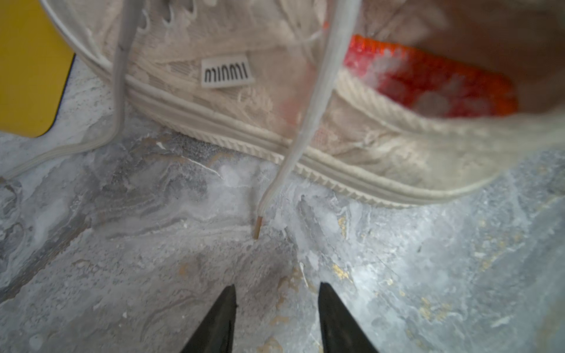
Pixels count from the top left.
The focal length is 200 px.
Question: What direction, left or right, puts the gripper in line with the white tag?
1: left 2: right
Answer: 1: left

Question: Horizontal and vertical move so the jaws point at the shoe?
1: 4.0 cm to the right, 6.4 cm up 2: 4.0 cm to the right, 6.4 cm down 3: 4.0 cm to the left, 6.4 cm up 4: 4.0 cm to the left, 6.4 cm down
Answer: 1: 4.0 cm to the right, 6.4 cm up

Question: fingertips to the white tag, forward component along the tool axis only?
Answer: 1.9 cm

Question: camera to the shoe distance pls
1: 1.8 cm 2: 6.8 cm 3: 3.5 cm 4: 0.9 cm
Answer: 2: 6.8 cm

